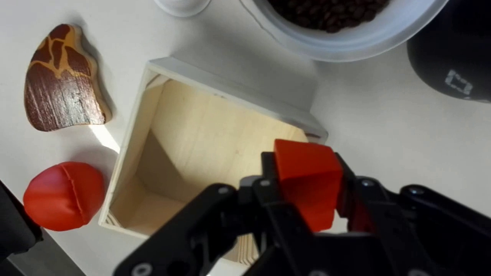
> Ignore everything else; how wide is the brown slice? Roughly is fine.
0.06m
